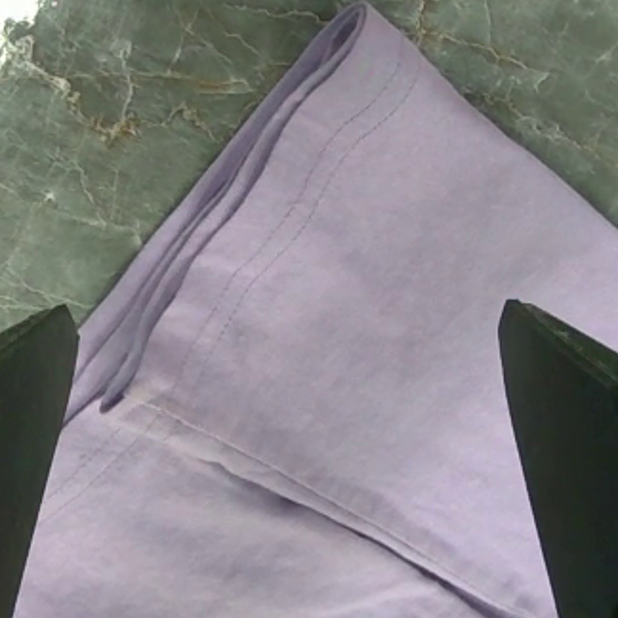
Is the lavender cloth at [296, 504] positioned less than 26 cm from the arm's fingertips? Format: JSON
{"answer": true}
